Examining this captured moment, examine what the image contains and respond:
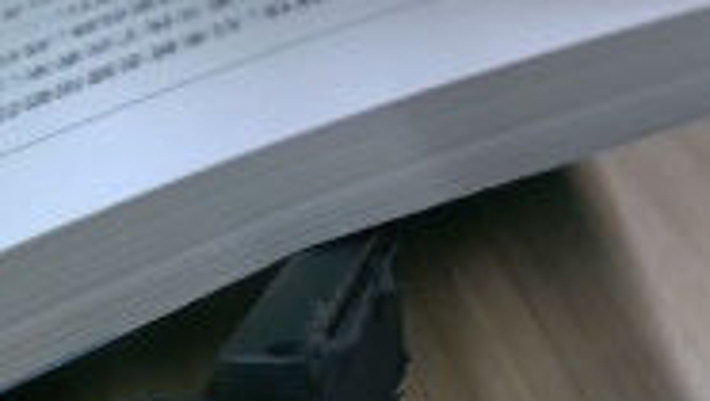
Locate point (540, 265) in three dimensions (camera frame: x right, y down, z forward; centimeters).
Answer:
(3.0, 1.1, 13.4)

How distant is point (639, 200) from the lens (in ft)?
0.455

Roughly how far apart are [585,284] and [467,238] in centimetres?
2.1

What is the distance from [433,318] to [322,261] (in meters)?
0.048

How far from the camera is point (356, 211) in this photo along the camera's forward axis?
0.296 ft

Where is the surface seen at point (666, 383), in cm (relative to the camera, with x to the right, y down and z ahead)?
(4.7, 2.8, 11.8)

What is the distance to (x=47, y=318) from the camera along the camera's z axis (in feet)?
0.347

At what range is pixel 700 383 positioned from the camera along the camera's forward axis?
0.117m

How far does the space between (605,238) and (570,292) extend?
12mm

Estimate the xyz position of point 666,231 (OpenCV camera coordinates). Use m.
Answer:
(0.053, 0.005, 0.134)

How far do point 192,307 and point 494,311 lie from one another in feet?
0.147

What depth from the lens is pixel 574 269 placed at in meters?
0.132

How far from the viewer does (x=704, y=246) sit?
0.431ft

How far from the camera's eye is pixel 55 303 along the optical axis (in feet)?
0.344

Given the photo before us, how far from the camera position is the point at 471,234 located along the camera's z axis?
0.457 ft

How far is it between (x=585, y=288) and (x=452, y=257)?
0.074 feet

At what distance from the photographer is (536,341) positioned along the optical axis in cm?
12.6

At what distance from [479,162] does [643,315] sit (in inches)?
1.69
